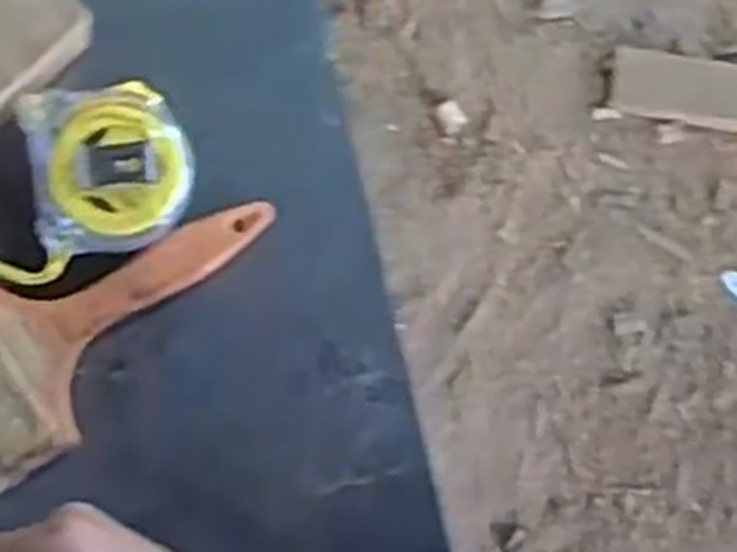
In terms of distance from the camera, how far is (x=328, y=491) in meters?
0.52

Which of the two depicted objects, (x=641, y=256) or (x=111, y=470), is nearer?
(x=111, y=470)

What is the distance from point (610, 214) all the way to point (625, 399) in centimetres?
21.3

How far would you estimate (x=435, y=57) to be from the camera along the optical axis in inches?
53.20

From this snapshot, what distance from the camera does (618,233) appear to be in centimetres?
138.6

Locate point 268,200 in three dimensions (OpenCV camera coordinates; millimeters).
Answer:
(-45, -34, 526)

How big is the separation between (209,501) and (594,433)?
35.00 inches

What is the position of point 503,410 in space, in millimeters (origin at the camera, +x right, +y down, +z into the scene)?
(147, 147, 1306)

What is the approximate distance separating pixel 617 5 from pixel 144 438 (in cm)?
108.1

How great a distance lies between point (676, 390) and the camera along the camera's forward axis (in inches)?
53.79

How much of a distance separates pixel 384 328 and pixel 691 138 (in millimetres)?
974

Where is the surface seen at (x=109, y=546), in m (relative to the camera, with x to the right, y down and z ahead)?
(-0.095, 0.100, 0.431)

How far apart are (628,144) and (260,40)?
0.93 metres

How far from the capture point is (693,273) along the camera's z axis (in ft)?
4.62

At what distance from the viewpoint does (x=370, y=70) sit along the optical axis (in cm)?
134.2

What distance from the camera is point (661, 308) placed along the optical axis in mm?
1390

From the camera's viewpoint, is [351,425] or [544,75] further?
[544,75]

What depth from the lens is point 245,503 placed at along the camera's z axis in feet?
1.68

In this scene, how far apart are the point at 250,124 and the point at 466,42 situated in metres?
0.87

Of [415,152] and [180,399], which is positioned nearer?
[180,399]

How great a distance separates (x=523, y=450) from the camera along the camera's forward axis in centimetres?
130.5
